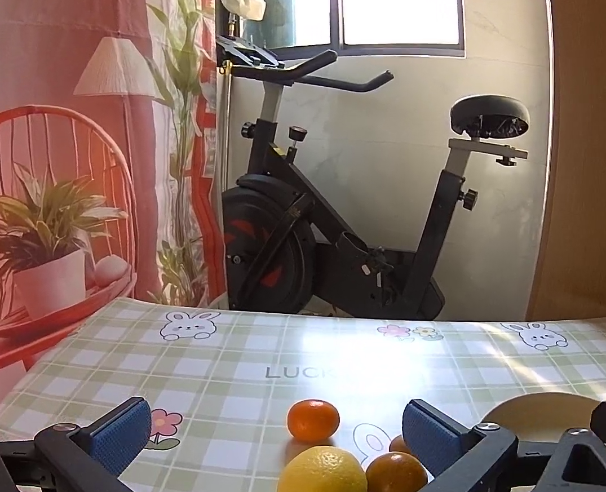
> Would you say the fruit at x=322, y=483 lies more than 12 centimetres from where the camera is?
Yep.
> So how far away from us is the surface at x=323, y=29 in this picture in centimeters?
145.5
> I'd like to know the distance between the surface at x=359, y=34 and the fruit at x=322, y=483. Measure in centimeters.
152.5
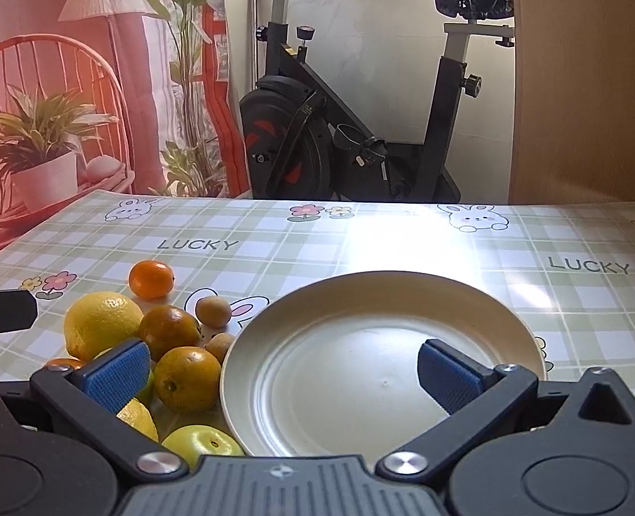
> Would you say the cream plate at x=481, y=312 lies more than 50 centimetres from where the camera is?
Nope.
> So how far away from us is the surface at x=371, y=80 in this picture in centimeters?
130.8
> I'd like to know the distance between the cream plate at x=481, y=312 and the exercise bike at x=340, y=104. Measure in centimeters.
94.4
